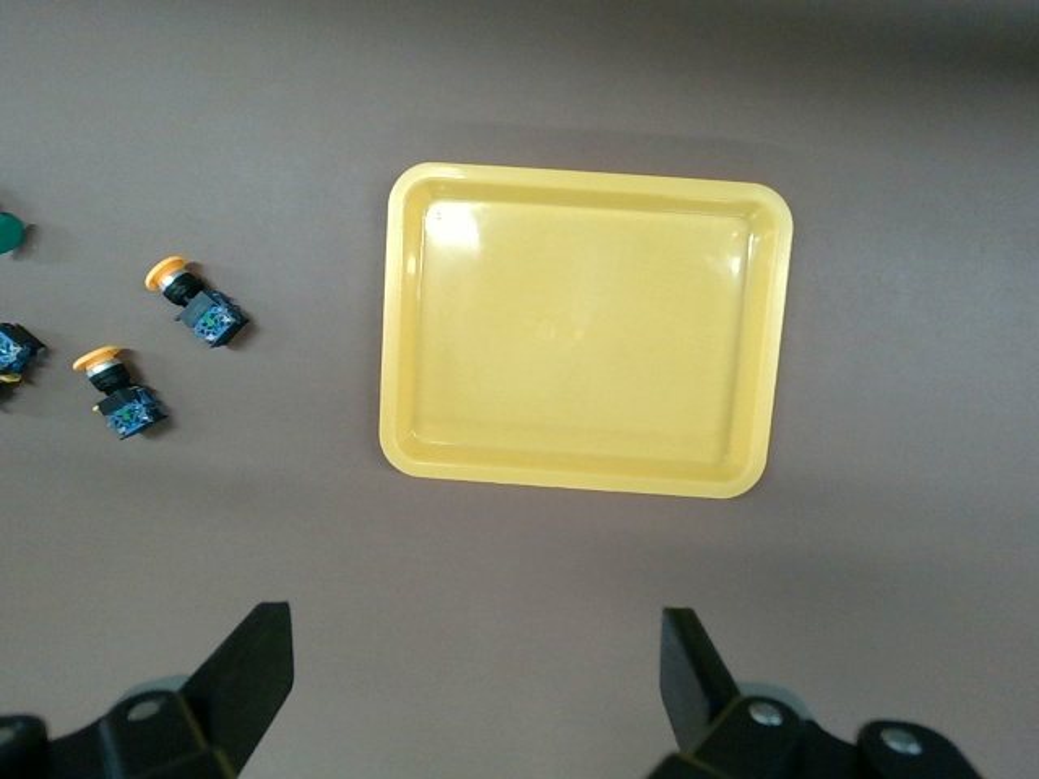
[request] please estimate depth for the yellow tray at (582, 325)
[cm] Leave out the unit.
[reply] 55.5
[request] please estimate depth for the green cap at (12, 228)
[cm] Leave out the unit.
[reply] 54.6
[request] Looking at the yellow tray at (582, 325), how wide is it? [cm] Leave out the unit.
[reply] 33.6
